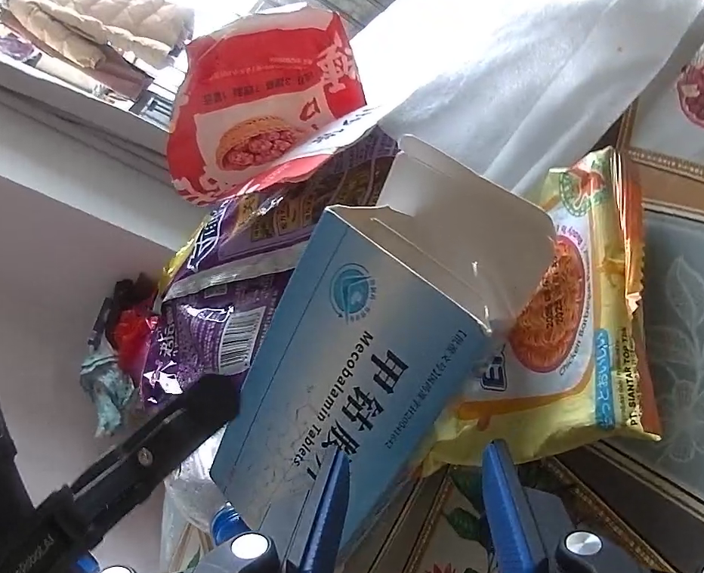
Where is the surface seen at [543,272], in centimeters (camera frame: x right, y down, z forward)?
(5.4, -0.5, 12.4)

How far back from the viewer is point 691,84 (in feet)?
0.43

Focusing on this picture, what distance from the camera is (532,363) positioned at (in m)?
0.12

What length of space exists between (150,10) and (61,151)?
833 millimetres

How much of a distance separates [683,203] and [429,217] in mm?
85

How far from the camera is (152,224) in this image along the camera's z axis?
1.36 m

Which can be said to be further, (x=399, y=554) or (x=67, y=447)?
(x=67, y=447)

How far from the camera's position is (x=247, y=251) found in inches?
9.61

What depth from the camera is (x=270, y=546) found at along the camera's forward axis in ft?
0.25

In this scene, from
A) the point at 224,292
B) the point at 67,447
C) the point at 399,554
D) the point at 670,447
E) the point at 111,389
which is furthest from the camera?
the point at 67,447

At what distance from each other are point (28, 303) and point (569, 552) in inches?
66.27

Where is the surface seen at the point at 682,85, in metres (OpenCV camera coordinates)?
(0.123, -0.084, 0.134)

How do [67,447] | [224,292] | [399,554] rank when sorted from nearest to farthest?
[399,554]
[224,292]
[67,447]

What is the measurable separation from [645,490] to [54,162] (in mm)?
1573

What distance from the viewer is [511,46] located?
0.18m

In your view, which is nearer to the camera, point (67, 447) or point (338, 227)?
point (338, 227)

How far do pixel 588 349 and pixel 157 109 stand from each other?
205.1 cm

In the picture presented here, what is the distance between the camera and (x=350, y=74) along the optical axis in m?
0.33

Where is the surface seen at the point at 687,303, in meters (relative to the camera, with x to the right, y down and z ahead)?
(0.097, 0.002, 0.111)

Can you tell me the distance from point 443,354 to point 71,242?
144.7cm

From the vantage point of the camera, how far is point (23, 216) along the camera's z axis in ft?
3.72

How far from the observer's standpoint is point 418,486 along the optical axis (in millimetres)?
170

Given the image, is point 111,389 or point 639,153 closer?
point 639,153
